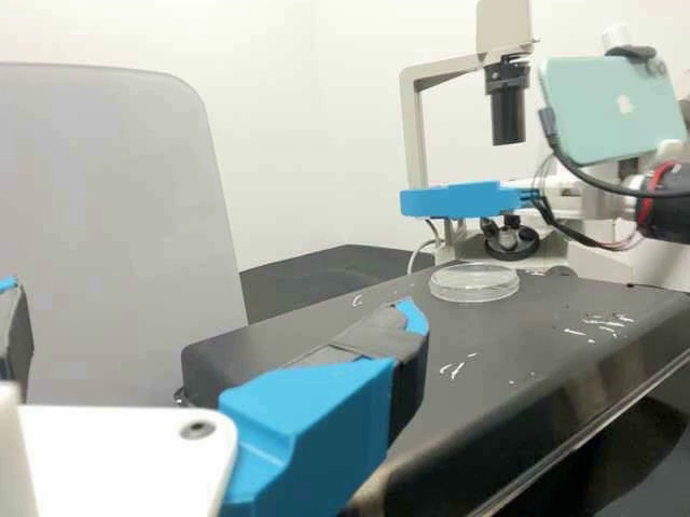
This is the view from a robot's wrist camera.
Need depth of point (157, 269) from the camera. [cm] 42 cm
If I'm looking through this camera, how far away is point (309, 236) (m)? 1.38 m
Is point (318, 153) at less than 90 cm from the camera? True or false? False
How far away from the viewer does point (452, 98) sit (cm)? 108 cm
